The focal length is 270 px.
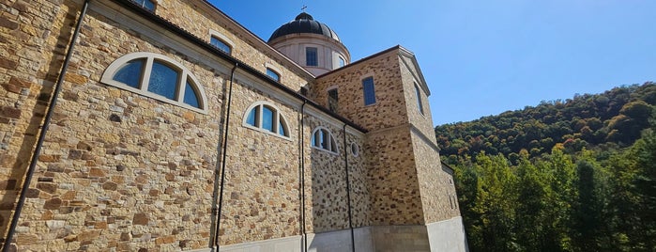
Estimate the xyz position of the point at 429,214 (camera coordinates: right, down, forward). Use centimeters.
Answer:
(479, 419, 1258)

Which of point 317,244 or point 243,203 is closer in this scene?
point 243,203

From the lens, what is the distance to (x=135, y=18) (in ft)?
19.2

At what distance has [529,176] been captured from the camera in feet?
77.3

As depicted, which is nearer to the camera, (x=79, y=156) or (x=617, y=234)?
(x=79, y=156)

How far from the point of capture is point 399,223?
12289 mm

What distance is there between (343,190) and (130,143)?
27.0 feet

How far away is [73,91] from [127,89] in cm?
84

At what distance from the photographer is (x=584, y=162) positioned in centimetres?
1989

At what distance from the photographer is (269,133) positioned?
8680mm

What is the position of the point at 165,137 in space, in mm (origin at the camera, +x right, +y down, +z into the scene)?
(-3565, 258, 5840)

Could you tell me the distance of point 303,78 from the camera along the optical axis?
16391mm

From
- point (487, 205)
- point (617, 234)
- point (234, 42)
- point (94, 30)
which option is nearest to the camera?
point (94, 30)

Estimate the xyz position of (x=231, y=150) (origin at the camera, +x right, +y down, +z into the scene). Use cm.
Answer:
(-262, 67, 721)

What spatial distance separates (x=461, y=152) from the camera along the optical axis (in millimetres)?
55625

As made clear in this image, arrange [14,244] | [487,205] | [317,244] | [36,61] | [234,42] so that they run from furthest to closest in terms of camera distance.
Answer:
[487,205] > [234,42] > [317,244] > [36,61] > [14,244]

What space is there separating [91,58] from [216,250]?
4694 mm

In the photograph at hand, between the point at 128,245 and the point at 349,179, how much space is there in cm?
875

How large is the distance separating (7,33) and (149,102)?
2176mm

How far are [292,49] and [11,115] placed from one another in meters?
16.5

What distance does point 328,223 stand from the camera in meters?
10.3

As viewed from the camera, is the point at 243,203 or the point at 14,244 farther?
the point at 243,203

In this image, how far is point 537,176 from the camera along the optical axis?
23.8m
